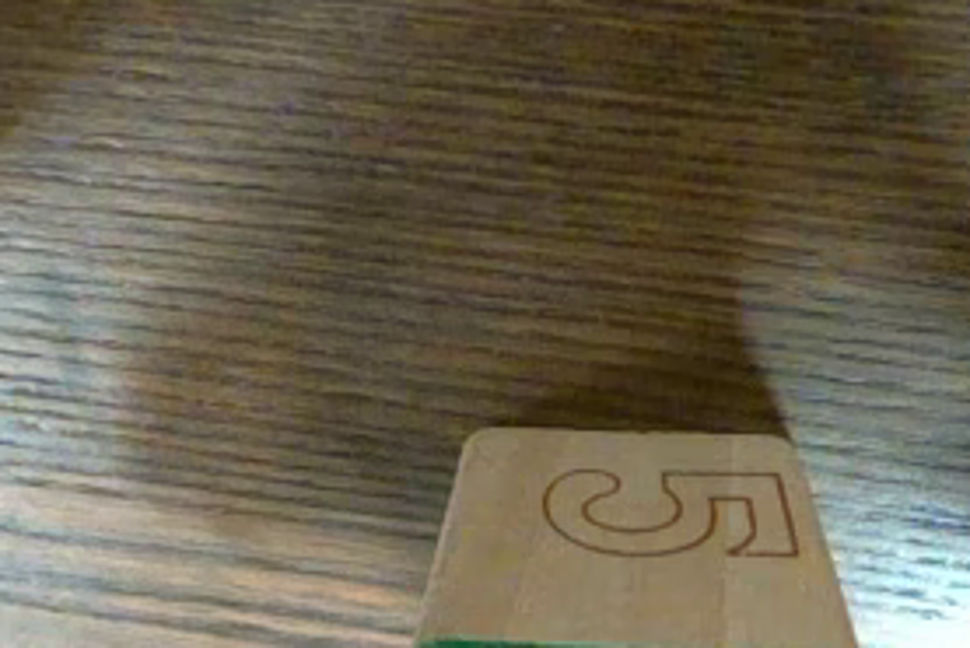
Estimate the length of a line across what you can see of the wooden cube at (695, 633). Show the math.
Physical span ≈ 2.9 cm
Opposite edges: (421, 633), (852, 633)
Span in pixels = 852 − 421 = 431 px
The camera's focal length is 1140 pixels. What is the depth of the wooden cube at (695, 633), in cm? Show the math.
Depth = focal length × physical span / span in pixels = 1140 × 2.9 / 431 = 7.7 cm
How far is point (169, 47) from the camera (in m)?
0.10
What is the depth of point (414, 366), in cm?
10.4
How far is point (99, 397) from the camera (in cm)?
10.8
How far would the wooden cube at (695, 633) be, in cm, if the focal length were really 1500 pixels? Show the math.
Depth = focal length × physical span / span in pixels = 1500 × 2.9 / 431 = 10.1 cm
